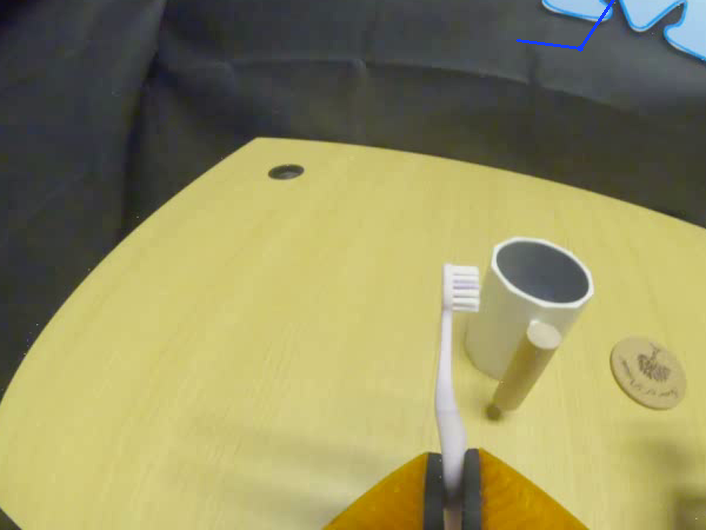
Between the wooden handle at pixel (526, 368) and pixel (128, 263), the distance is 446 mm.
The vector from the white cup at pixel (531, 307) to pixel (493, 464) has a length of 143 mm.
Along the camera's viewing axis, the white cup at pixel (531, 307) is 227 mm out.
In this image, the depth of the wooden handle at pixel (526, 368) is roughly 201 mm.
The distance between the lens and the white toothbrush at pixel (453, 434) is 127 mm.
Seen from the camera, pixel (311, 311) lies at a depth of 345 mm.
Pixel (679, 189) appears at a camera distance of 509 mm.
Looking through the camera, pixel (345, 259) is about 410 mm away.
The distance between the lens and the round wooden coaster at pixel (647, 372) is 264 mm.
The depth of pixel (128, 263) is 410 mm.
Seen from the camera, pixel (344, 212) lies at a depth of 495 mm.
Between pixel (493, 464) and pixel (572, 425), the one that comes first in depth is pixel (493, 464).
